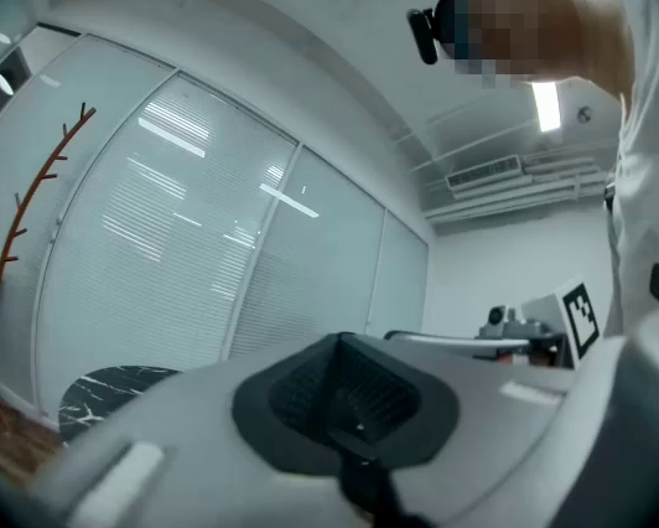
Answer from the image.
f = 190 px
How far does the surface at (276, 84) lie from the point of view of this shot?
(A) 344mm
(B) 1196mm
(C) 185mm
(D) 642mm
(B) 1196mm
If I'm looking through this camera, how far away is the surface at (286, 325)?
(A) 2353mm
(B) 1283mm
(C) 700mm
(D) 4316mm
(B) 1283mm
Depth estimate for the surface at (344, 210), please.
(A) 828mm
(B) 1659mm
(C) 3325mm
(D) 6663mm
(B) 1659mm
